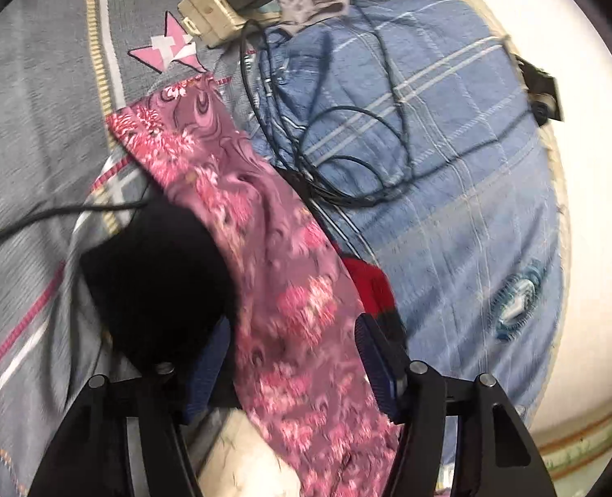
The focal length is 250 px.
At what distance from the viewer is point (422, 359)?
1.100 feet

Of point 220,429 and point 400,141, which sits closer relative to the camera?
point 220,429

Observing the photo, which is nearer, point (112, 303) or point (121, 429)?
point (121, 429)

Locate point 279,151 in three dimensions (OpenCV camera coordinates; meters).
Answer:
(-0.026, -0.098, 0.239)

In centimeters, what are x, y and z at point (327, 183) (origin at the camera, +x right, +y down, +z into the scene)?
(2.3, -6.9, 26.0)

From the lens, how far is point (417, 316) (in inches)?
12.25

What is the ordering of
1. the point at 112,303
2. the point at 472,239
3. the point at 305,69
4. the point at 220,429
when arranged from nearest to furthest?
the point at 112,303 < the point at 220,429 < the point at 305,69 < the point at 472,239

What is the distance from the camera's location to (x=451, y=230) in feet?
0.890

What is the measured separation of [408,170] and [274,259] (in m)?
0.181

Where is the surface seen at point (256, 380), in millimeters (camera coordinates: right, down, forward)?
(-38, 102, 173)

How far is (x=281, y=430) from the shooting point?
0.611ft

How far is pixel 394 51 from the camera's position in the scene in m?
0.202

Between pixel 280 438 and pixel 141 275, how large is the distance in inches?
7.52

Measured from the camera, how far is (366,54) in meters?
0.203

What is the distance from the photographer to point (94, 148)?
0.087 metres

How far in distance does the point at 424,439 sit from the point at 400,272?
0.261 metres

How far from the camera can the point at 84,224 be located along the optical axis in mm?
88

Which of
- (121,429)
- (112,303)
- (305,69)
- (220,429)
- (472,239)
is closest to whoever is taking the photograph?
(121,429)

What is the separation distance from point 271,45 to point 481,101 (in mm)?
255

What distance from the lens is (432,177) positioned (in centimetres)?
25.1

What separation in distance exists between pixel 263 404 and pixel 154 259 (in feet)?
0.484

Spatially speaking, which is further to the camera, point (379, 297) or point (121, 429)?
point (379, 297)

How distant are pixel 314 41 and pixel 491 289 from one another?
392mm
